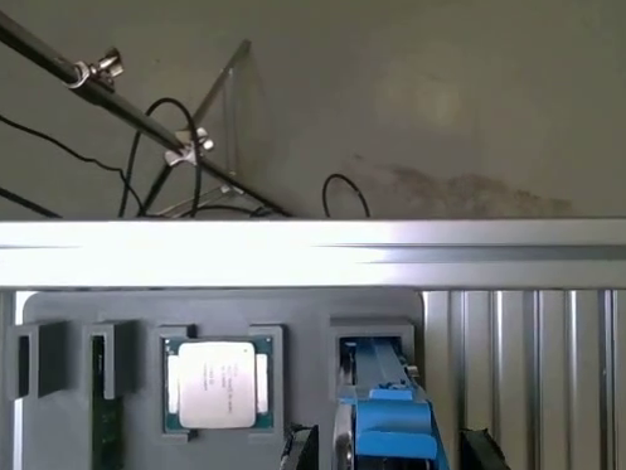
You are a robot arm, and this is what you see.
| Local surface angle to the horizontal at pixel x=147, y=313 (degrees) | 10 |
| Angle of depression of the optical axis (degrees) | 85 |
